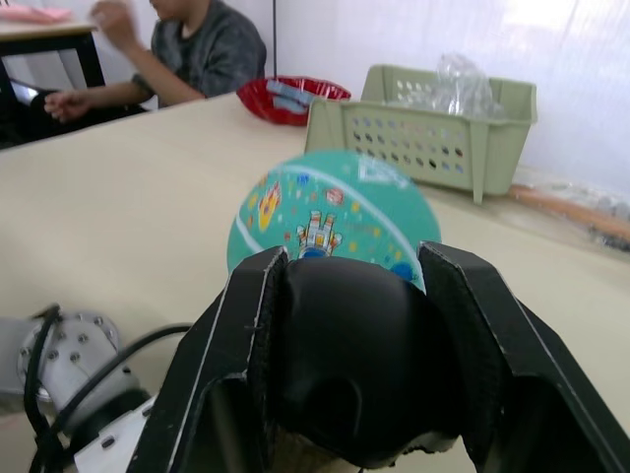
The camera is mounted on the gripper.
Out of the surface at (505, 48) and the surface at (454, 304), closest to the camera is the surface at (454, 304).
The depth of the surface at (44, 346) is 236 mm.
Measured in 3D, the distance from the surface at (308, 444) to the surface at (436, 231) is 236 mm.
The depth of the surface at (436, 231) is 280 mm.
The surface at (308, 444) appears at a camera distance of 65 mm.
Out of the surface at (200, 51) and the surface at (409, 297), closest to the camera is the surface at (409, 297).
